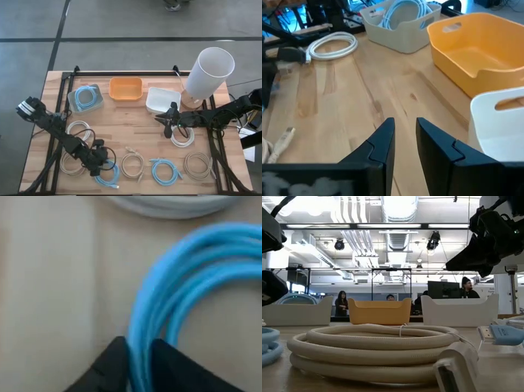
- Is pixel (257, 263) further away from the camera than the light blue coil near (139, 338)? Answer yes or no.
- Yes.
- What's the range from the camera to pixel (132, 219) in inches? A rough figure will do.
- 5 in.
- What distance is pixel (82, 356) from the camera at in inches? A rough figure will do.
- 4 in.
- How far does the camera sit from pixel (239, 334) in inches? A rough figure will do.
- 5 in.
